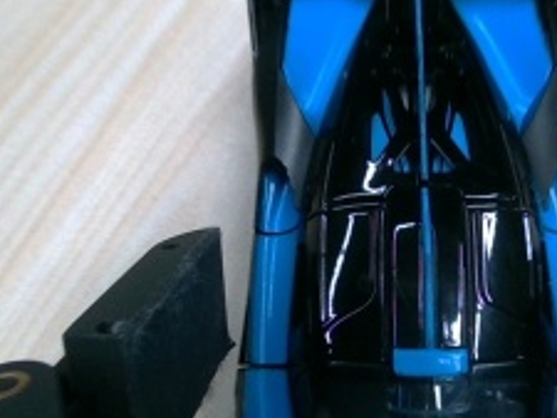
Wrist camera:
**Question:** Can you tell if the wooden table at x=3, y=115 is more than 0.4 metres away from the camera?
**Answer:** no

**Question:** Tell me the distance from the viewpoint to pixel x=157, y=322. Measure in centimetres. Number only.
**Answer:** 7.2

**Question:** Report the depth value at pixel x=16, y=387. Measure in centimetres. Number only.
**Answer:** 6.4

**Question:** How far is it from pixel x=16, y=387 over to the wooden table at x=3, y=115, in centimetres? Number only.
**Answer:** 10.4

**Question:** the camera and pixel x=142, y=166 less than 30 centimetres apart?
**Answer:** yes

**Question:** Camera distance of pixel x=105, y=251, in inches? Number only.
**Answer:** 5.2

